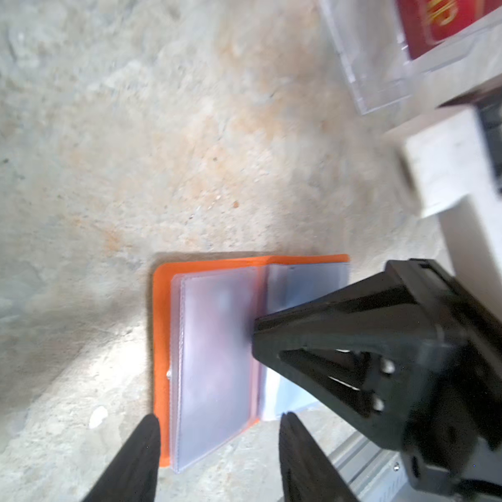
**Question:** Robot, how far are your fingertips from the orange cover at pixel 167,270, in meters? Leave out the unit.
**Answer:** 0.068

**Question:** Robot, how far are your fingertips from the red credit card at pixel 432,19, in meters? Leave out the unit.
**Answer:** 0.243

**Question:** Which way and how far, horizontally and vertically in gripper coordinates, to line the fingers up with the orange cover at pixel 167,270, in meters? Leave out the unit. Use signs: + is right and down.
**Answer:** (-0.023, -0.026)

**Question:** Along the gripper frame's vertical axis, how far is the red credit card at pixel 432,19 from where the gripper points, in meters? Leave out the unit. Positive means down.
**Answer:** -0.137

